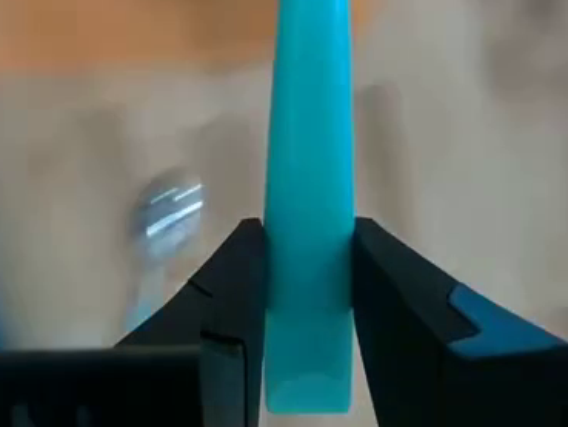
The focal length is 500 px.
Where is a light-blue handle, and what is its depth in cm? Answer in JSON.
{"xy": [310, 216], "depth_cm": 9.7}
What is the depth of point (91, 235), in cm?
27.3
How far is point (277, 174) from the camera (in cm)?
9.9
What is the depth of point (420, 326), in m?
0.069
